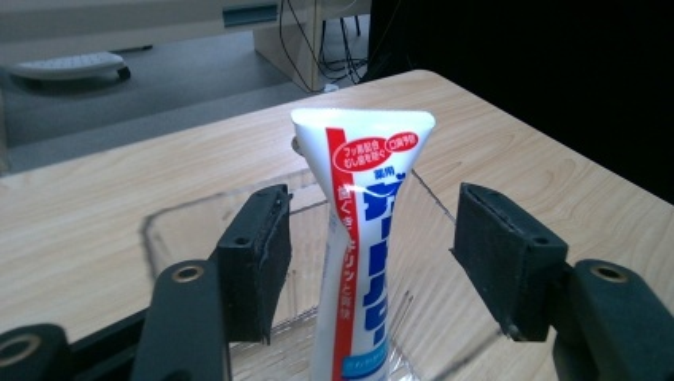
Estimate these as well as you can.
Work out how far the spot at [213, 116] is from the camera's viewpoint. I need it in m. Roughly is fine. 1.4 m
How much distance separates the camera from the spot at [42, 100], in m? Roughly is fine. 1.4 m
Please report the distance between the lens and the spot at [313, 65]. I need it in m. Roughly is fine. 1.5 m
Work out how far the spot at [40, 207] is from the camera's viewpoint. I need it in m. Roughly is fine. 0.3 m
